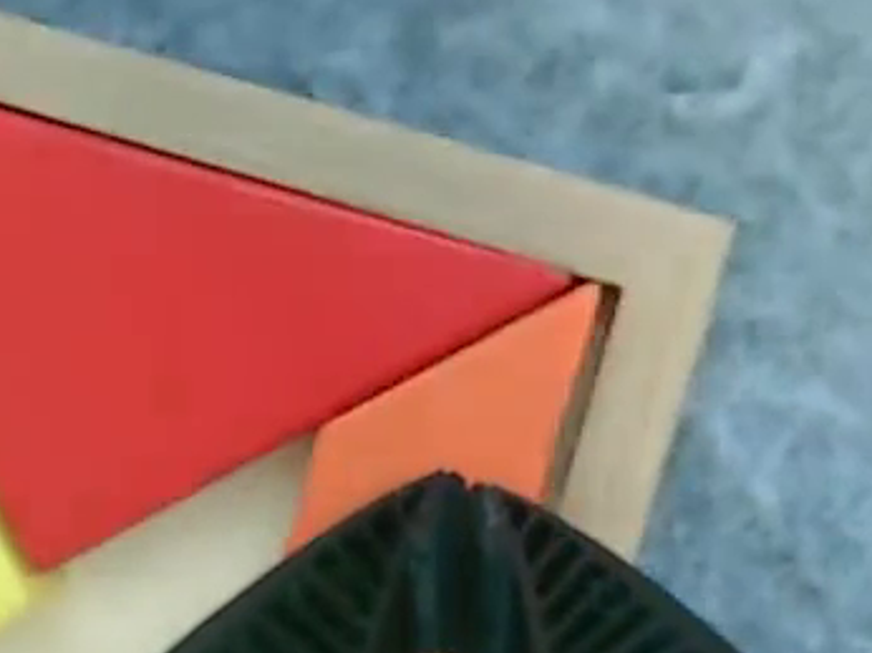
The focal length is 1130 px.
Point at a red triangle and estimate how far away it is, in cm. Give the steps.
Location: (129, 318)
Opposite edges: (55, 563), (171, 160)
Span in the image = √((171 - 55)² + (563 - 160)²) = 419 px
Actual span ≈ 4.5 cm
Distance from the camera = focal length × actual span / span in the image = 1130 × 4.5 / 419 = 12.1 cm
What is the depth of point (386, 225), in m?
0.120
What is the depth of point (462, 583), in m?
0.111
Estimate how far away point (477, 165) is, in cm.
12.0
